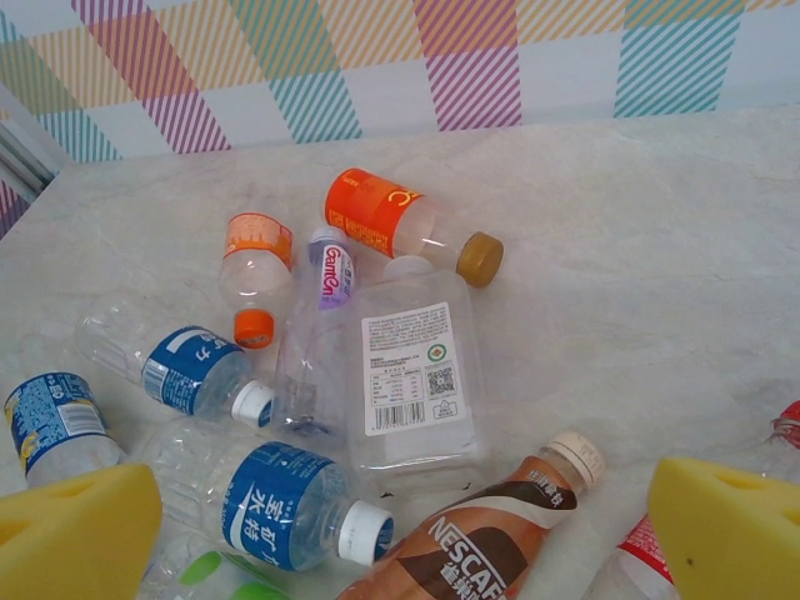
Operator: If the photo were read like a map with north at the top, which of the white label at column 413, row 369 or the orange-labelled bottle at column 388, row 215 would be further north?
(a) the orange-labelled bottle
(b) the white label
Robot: a
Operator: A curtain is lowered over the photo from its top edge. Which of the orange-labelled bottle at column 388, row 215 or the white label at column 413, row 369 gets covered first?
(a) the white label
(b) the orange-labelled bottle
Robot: b
